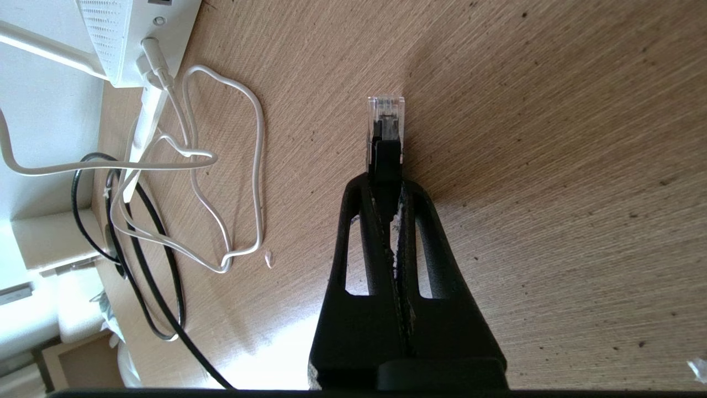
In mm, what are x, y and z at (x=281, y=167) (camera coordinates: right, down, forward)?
(-37, -18, 183)

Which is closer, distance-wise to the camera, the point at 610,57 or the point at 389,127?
the point at 610,57

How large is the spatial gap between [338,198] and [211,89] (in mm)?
116

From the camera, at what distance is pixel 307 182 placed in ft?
0.56

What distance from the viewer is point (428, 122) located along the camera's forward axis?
0.12m

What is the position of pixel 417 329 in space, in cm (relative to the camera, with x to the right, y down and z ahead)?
(1.3, 2.6, 7.4)

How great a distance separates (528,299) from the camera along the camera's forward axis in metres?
0.11

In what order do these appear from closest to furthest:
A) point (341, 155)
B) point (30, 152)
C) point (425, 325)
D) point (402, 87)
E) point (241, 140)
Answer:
point (425, 325), point (402, 87), point (341, 155), point (241, 140), point (30, 152)

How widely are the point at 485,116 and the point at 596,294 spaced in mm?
60

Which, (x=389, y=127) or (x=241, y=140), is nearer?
(x=389, y=127)

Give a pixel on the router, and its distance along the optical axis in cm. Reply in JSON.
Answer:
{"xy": [125, 33], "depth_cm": 18.8}

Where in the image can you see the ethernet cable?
[384, 125]

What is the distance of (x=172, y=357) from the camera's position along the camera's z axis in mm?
431

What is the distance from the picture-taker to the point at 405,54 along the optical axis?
11.9cm

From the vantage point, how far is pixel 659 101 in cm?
8.2

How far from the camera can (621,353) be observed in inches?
3.74

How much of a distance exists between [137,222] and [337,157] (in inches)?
12.85

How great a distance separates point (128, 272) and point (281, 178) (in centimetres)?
40.8

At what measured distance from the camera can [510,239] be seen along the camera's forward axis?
0.367ft
